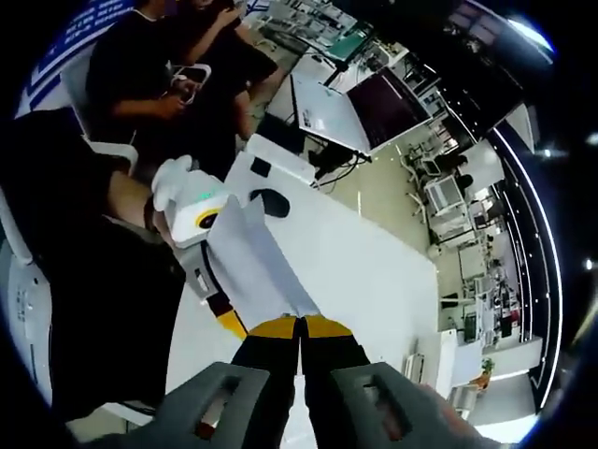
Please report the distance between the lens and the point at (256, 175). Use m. about 0.492 m
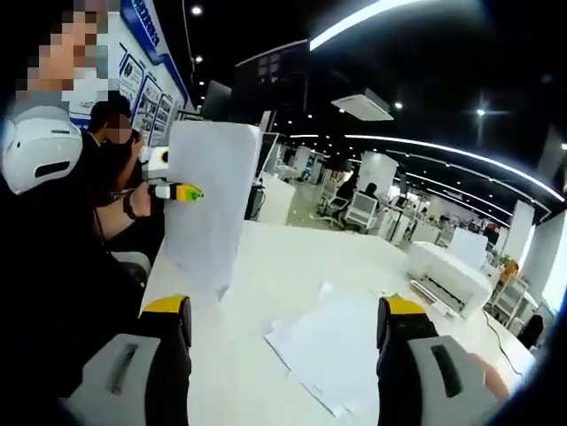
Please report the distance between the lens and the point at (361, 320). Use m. about 0.345 m
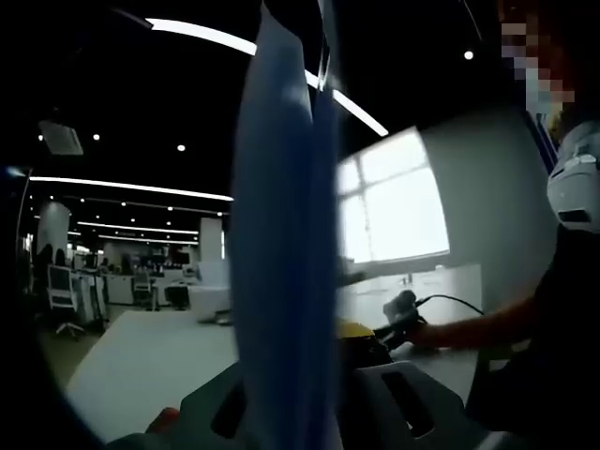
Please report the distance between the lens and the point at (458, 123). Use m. about 2.045 m
